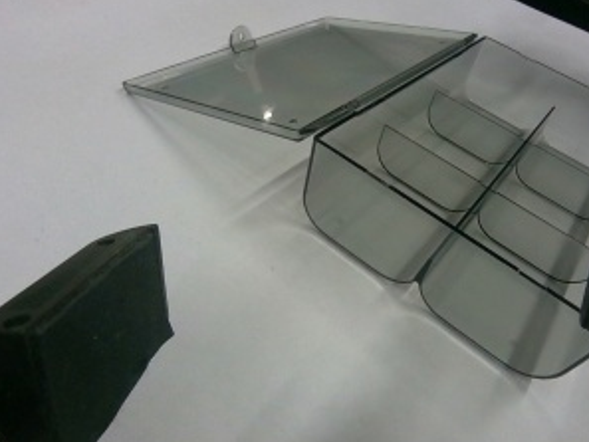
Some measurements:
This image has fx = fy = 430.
(1) Verify: pixel x=346, y=133 has smaller depth from the camera than pixel x=389, y=203.
Solution: nope
(2) From where this photo was taken, how far away is pixel x=381, y=268 in centimetres?
Solution: 17.9 cm
(3) Report the depth value at pixel x=139, y=199. In centimetres, please.
Solution: 19.2 cm
